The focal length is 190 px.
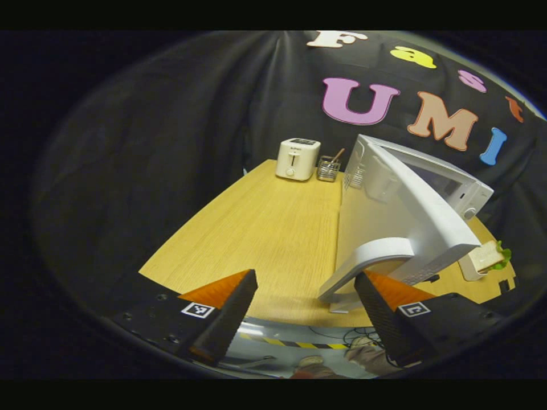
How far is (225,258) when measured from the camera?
1.059 feet

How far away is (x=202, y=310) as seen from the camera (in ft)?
0.240

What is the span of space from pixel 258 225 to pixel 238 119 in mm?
549

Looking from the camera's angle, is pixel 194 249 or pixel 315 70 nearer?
pixel 194 249

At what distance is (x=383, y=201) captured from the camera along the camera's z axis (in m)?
0.184

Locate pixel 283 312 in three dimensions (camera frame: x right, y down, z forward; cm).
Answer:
(0.8, 18.6, 23.2)

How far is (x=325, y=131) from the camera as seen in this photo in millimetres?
693

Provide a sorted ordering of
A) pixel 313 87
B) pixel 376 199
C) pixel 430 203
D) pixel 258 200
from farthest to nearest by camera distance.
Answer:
pixel 313 87
pixel 258 200
pixel 376 199
pixel 430 203

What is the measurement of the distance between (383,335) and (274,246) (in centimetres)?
30.7

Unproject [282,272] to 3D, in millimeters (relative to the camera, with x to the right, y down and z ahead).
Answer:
(13, 137, 305)

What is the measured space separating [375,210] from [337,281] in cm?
11.3

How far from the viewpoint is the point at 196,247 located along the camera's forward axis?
0.338 m

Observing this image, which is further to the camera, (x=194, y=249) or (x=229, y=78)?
(x=229, y=78)

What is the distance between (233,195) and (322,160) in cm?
37.1

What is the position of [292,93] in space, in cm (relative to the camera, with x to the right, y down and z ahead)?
(5.6, -53.7, 63.2)

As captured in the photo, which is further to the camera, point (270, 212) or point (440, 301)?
point (270, 212)

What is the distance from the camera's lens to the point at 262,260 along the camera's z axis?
0.327 meters

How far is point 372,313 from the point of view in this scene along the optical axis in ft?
0.271

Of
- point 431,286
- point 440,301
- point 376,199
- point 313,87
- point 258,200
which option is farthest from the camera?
point 313,87

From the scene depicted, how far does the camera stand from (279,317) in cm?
22.4

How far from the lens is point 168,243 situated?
33.8 centimetres

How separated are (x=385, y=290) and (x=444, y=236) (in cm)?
5.4

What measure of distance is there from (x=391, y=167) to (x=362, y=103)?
59.8 cm
